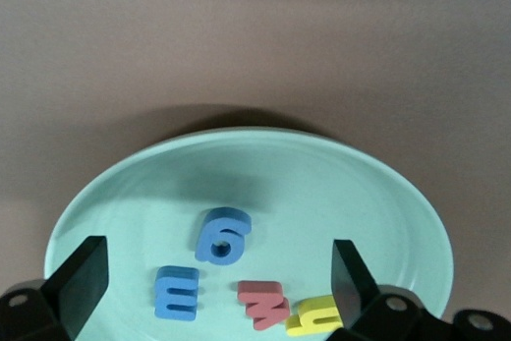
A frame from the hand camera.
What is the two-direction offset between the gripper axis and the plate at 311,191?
Right: 4.3cm, up: 2.2cm.

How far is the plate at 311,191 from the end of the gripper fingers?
5.5cm.

